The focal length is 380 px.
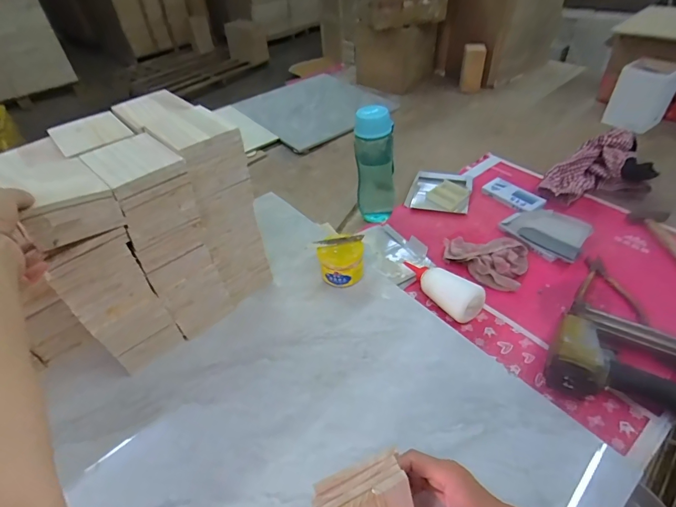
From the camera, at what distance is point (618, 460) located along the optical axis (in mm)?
446

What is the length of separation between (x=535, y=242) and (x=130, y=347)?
713 millimetres

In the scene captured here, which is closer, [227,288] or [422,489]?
[422,489]

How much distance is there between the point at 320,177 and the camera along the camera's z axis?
3.113 ft

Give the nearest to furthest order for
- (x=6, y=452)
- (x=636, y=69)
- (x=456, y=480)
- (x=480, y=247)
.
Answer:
(x=6, y=452), (x=456, y=480), (x=480, y=247), (x=636, y=69)

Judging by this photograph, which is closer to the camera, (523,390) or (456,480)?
(456,480)

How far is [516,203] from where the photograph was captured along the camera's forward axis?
0.819 m

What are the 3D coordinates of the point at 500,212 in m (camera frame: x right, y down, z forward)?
(0.346, -0.088, 0.817)

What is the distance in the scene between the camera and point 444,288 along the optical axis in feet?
2.093

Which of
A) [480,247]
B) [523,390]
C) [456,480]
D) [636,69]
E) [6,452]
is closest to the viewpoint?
[6,452]

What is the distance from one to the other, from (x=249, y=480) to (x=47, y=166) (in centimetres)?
44.6

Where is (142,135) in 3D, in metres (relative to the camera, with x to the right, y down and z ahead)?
(-0.261, -0.158, 0.511)

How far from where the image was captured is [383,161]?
2.646 ft

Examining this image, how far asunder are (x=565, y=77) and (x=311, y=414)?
138.5cm

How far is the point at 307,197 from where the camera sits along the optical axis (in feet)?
3.027

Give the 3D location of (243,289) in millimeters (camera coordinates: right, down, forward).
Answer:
(-161, 61, 648)

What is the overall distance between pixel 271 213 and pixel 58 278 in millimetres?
455

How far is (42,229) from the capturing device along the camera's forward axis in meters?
0.392

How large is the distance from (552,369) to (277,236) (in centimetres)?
52.2

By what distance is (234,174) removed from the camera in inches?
21.09

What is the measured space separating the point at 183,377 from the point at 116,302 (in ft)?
0.487

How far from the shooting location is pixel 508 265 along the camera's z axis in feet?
2.235
